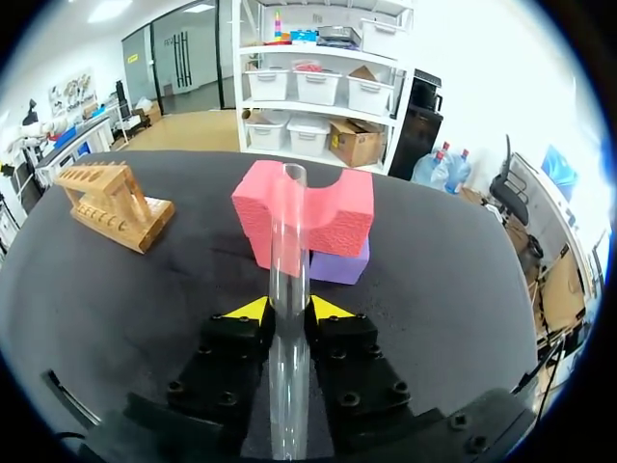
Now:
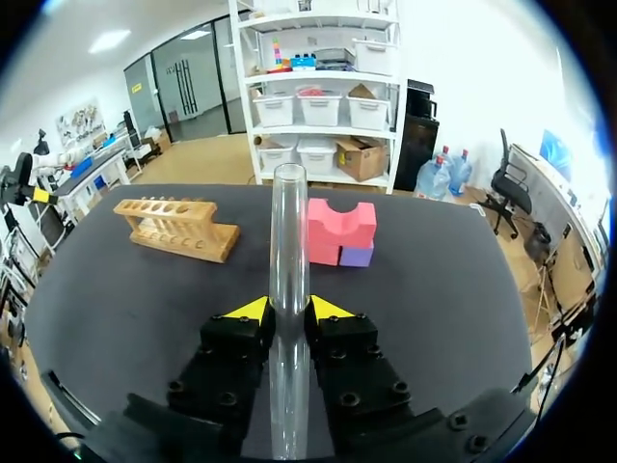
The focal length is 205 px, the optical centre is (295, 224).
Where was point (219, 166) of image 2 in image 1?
[206, 140]
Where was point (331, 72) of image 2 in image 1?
[332, 49]
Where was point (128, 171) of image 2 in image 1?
[116, 142]
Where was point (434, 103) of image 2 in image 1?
[439, 97]
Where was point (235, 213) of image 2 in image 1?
[180, 186]
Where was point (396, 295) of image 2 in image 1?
[394, 335]
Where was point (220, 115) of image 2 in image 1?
[214, 90]
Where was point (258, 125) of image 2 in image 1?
[249, 99]
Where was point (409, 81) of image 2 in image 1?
[416, 71]
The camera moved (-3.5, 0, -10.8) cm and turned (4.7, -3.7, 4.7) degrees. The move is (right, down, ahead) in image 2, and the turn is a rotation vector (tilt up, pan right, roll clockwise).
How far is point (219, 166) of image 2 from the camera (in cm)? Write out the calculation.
In image 1: (206, 140)
Lens distortion: too large to triangulate
Depth by eye ≈ 233.9 cm
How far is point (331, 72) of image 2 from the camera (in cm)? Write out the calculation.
In image 1: (332, 49)
Lens distortion: too large to triangulate
Depth by eye ≈ 104.1 cm
